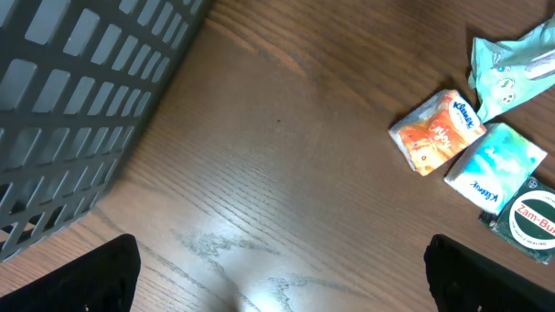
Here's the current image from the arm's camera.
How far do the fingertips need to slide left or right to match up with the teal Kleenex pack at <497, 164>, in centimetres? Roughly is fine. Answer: 20 right
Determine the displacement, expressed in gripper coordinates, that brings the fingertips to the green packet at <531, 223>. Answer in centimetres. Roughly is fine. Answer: 24 right, 11 down, 15 forward
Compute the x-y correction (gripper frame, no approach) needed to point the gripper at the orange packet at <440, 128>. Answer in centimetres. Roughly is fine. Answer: 15 right, 3 down
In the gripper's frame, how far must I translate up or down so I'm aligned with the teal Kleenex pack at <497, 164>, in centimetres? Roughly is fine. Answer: 6 down
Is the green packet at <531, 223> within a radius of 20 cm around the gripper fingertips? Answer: Nope
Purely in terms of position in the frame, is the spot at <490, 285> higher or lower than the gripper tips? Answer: Lower
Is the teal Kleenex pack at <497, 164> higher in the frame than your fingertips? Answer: Yep
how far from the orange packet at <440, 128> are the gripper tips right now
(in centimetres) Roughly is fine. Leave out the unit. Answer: 24
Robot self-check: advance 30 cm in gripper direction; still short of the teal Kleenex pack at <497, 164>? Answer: Nope
